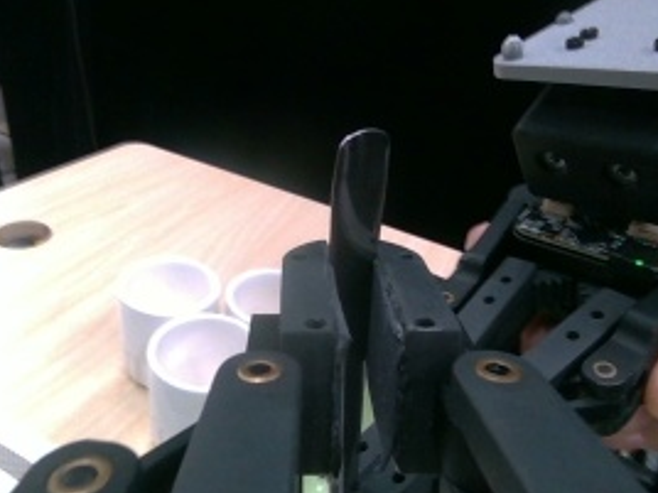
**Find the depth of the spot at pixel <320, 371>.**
3.0 in

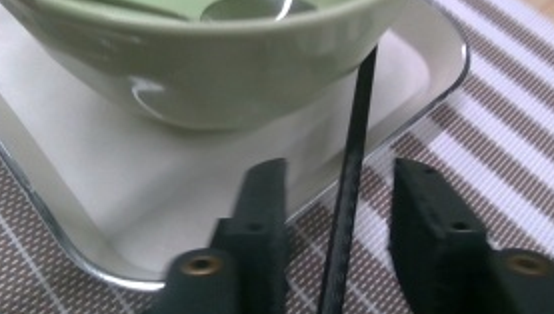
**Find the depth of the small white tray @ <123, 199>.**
5.3 in

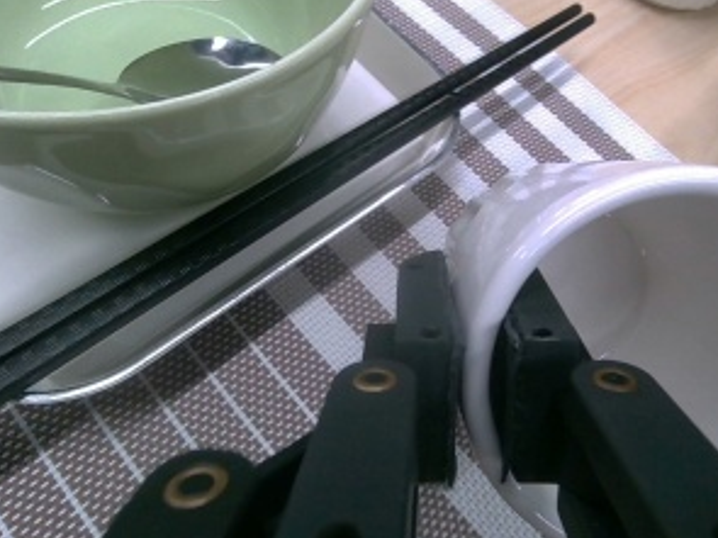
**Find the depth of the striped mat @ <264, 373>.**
5.6 in

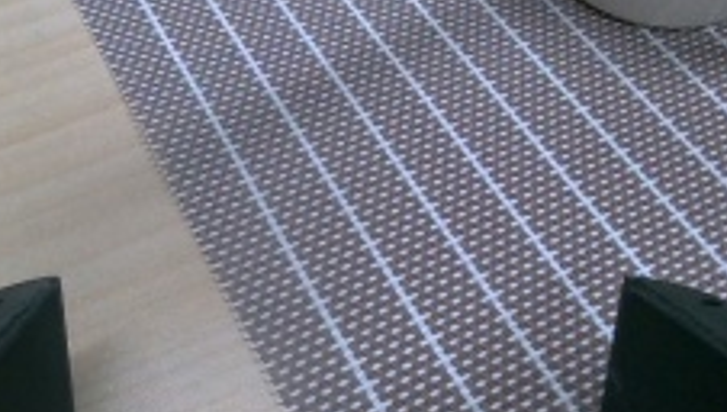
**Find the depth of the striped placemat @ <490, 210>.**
4.9 in

